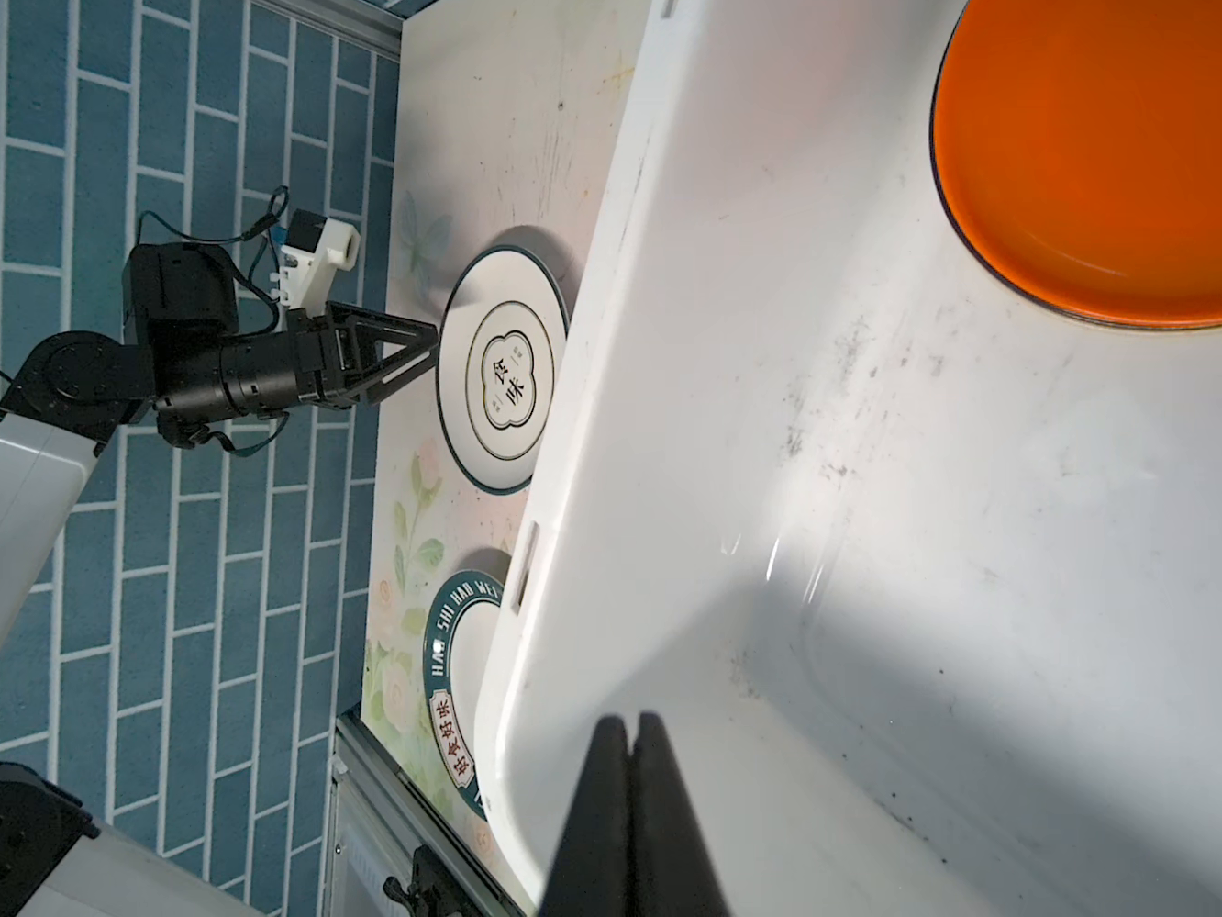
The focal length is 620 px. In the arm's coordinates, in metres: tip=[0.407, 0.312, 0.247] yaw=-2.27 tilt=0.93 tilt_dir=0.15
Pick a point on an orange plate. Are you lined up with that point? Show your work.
Orange plate: at (1213, 83)
Spot straight below the gripper: (1004, 558)
Error right in the picture: about 0.072 m
Error up in the picture: about 0.149 m
Picture right, in the arm's axes = (cos(yaw), sin(yaw)) = (cos(-2.27), sin(-2.27)) = (-0.644, -0.765)
Picture up, in the arm's axes = (-sin(yaw), cos(yaw)) = (0.765, -0.644)
Move = error right * picture right + error up * picture up = 0.072 * (-0.644, -0.765) + 0.149 * (0.765, -0.644) = (0.068, -0.151) m
Goal = tip + move = (0.407, 0.312) + (0.068, -0.151) = (0.475, 0.161) m
Length of the move = sqrt(0.068^2 + (-0.151)^2) = 0.166 m
Lined up (within 0.02 m)? 0.166 >= 0.02, so no
